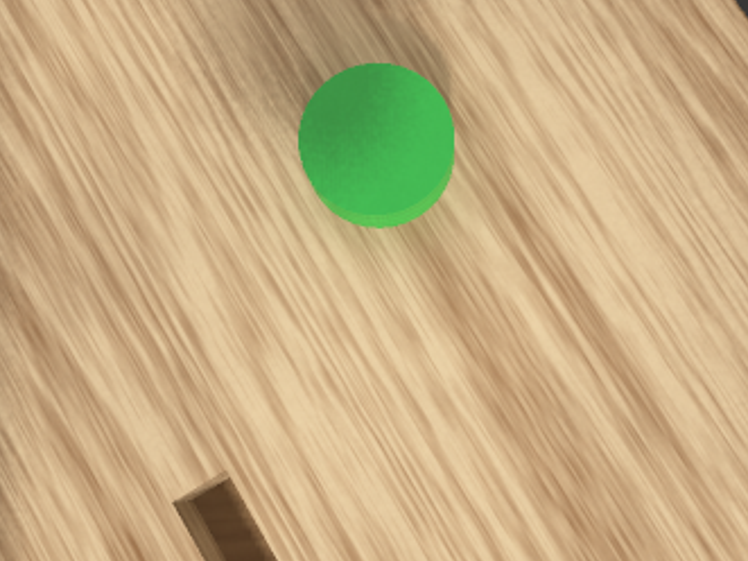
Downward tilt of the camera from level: 81 deg
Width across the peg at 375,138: 0.022 m
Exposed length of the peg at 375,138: 0.010 m
